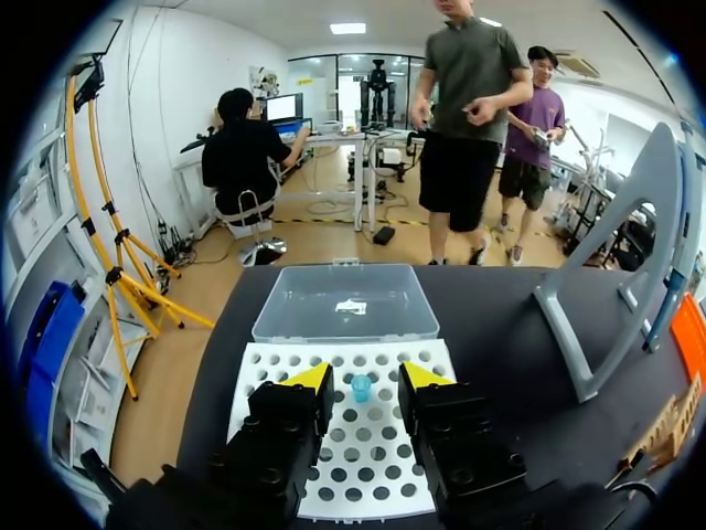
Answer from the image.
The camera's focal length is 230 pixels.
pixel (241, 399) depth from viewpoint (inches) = 4
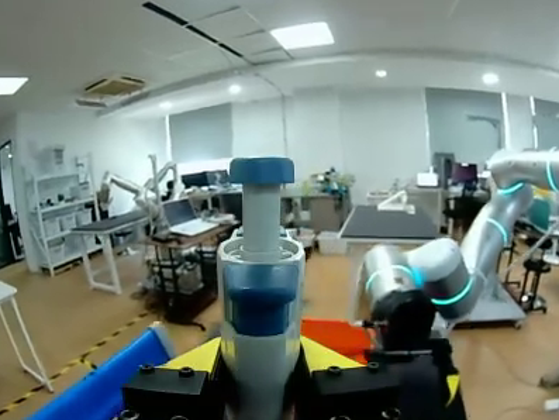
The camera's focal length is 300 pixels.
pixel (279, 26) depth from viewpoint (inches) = 102
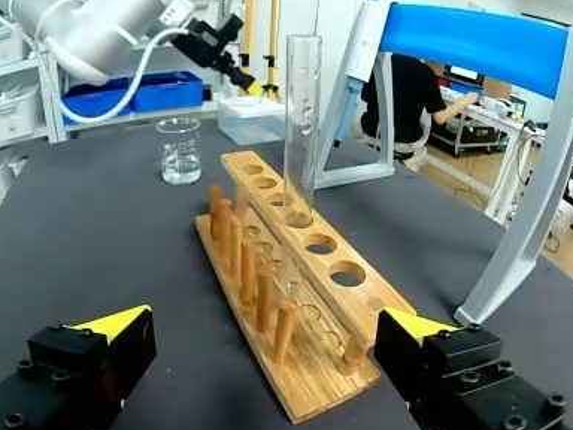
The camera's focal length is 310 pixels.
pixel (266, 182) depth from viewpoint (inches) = 11
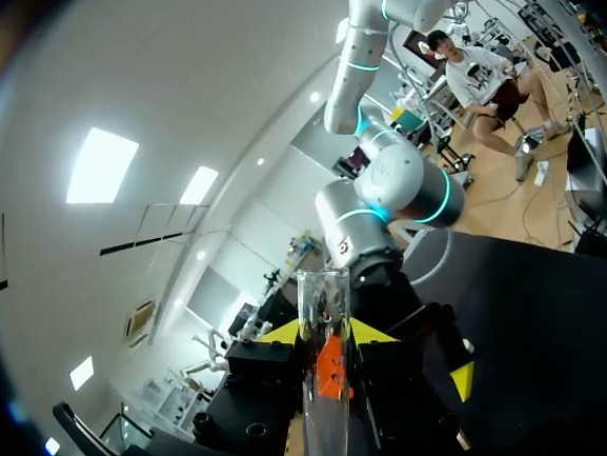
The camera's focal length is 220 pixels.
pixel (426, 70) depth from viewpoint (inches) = 173
